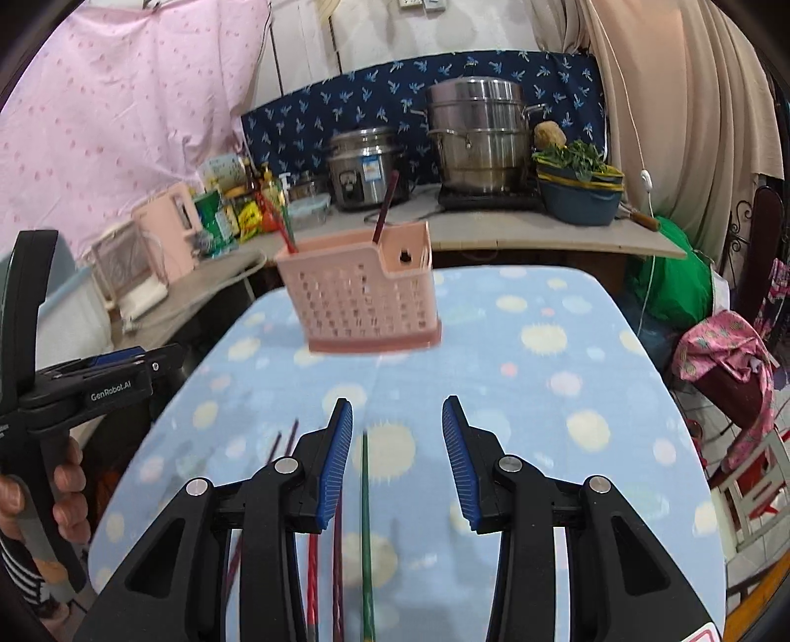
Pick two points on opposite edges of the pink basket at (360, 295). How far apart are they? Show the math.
True span ≈ 15.7 cm
Edge pixels: (350, 231), (366, 352)
Span in pixels = √((366 − 350)² + (352 − 231)²) = 122 px
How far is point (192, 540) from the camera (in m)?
0.044
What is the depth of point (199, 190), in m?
0.908
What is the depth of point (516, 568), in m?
0.043
